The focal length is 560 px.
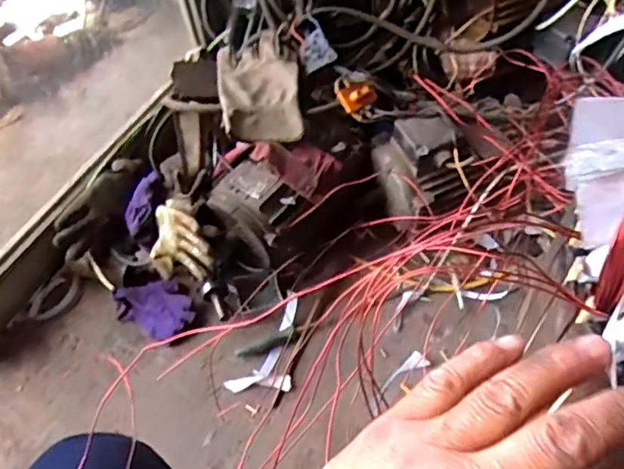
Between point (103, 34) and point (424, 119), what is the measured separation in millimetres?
832

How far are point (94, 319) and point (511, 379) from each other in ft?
2.76

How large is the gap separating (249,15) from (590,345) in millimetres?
959

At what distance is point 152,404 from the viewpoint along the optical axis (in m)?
0.87

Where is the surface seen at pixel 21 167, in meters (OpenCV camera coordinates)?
(-0.581, -0.134, 1.127)

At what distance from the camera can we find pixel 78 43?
1267mm

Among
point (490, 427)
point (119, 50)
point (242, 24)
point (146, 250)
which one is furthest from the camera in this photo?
point (119, 50)

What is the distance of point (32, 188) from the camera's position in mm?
1106

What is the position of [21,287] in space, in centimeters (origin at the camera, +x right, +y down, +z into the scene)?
(-47.9, 8.8, 93.0)

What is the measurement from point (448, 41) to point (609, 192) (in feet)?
2.74

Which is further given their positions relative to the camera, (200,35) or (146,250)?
(200,35)

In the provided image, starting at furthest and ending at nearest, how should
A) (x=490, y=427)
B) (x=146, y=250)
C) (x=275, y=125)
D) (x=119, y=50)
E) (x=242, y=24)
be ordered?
(x=119, y=50) > (x=242, y=24) > (x=146, y=250) > (x=275, y=125) > (x=490, y=427)

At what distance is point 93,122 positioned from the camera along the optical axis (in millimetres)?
1132

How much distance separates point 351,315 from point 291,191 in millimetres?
227

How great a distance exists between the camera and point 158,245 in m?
0.91

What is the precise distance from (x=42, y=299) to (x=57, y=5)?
78.8cm

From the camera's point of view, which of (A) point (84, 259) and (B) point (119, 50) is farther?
(B) point (119, 50)

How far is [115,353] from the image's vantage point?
902mm

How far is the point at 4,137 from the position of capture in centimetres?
123.4

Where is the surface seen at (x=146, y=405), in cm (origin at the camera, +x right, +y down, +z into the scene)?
(-25.4, 26.3, 86.6)

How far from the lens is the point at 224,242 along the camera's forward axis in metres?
0.90

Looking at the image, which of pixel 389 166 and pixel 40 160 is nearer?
pixel 389 166

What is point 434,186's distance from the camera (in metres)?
0.89
